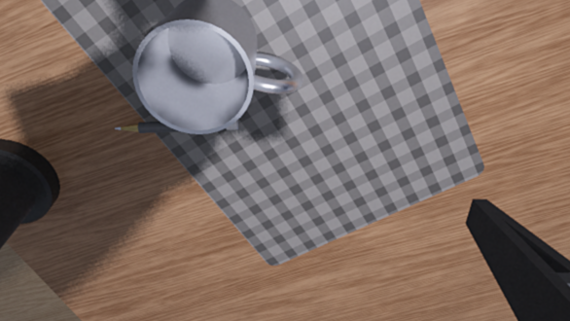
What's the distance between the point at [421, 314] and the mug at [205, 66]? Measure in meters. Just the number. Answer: 0.419
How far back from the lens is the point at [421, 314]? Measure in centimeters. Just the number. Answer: 53.2
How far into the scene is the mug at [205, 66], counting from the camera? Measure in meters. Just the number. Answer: 0.343
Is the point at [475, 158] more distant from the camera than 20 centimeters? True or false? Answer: true
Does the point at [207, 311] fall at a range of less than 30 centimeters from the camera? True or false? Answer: false
